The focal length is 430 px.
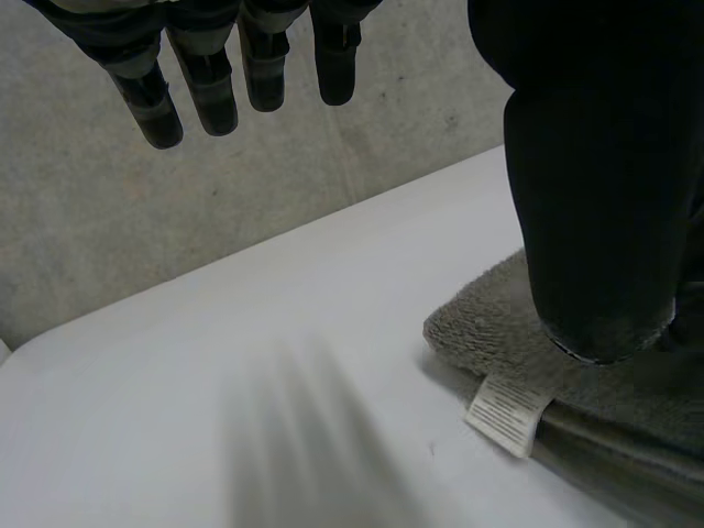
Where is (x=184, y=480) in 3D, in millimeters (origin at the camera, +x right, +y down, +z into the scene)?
(-112, 141, 285)

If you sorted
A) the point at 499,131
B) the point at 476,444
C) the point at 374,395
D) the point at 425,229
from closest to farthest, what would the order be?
the point at 476,444 < the point at 374,395 < the point at 425,229 < the point at 499,131

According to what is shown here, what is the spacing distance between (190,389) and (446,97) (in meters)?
0.617

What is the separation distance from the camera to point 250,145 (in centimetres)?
65.6

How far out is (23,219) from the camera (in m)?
0.586

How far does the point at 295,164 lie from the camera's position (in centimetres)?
68.8

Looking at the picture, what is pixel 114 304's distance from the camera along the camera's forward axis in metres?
0.654

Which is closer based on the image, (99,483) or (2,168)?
(99,483)

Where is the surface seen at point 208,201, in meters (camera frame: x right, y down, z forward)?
(-0.222, -0.101, 0.661)

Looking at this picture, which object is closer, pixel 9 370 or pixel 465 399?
pixel 465 399

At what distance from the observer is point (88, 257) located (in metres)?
0.628

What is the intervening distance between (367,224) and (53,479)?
447 millimetres

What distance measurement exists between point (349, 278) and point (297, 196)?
0.272 m

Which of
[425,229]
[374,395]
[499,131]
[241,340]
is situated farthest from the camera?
[499,131]

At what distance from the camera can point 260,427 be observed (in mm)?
306

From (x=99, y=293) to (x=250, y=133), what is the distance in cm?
33.2

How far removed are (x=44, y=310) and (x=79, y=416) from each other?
1.039ft

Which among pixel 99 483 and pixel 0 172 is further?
pixel 0 172

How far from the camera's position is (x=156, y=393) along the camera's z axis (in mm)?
390

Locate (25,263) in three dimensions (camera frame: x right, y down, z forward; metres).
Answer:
(-0.461, -0.006, 0.603)

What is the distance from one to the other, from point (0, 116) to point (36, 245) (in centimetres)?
17.2

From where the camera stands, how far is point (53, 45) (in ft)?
1.773

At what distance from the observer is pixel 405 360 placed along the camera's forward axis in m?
0.322
